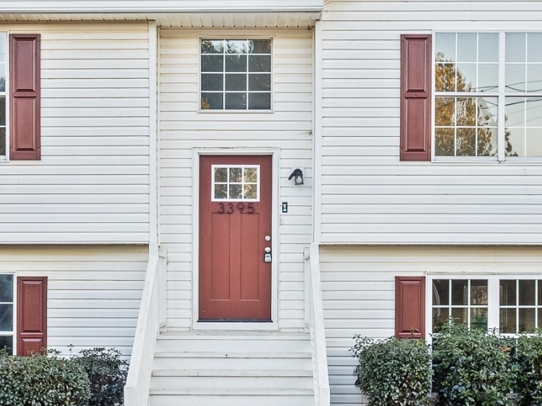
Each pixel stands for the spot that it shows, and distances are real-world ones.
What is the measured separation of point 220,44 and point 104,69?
54.6 inches

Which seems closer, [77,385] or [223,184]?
[77,385]

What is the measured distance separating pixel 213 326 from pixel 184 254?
0.89m

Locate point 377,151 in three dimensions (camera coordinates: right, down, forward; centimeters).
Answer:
(115, -55, 849)

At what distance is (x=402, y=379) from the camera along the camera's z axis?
7.80 meters

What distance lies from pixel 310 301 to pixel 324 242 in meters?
0.66

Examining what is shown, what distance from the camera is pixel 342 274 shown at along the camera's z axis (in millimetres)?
8686

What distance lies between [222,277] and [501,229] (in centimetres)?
312

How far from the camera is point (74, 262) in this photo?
855 cm

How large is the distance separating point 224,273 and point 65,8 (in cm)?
340

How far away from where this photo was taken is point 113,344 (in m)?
8.51

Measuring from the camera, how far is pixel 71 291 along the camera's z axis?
8552 millimetres

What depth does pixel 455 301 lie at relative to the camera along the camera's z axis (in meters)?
8.72

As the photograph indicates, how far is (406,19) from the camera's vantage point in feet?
27.9

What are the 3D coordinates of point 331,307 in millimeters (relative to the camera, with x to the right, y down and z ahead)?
(660, 1169, 8671)

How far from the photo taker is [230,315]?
8.90m

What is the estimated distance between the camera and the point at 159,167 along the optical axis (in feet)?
29.0

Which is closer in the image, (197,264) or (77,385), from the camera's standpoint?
(77,385)

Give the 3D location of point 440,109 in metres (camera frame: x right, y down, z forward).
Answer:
(1.84, -1.02, 8.56)

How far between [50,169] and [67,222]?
0.61 m
